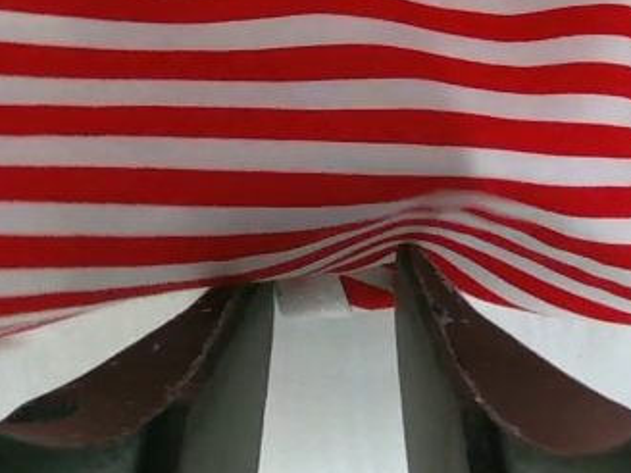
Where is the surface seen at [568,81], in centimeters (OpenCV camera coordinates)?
(4.4, -2.7, 12.7)

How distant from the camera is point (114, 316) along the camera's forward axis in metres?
0.161

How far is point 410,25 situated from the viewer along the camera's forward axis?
0.124 metres

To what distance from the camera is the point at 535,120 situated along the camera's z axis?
128 mm

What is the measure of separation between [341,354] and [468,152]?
0.059 meters

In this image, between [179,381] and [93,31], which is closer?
[179,381]

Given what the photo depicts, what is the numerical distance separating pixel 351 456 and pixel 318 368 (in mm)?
23

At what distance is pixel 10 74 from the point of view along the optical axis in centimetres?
11.5

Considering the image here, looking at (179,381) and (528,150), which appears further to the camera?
(528,150)

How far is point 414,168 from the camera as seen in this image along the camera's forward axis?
0.415 feet

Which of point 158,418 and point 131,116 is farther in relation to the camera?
point 131,116

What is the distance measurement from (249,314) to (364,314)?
0.049 metres

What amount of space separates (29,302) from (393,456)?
3.52 inches

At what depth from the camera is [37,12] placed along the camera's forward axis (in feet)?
0.374

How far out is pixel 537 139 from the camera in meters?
0.128

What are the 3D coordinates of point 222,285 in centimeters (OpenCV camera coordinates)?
(-1.5, 0.8, 12.5)

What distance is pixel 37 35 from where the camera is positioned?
0.115 m

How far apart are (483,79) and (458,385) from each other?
0.061m

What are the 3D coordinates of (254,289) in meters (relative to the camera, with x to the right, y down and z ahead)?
(-0.010, 0.009, 0.127)

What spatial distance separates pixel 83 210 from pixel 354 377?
73 millimetres

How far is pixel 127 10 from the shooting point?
0.382ft
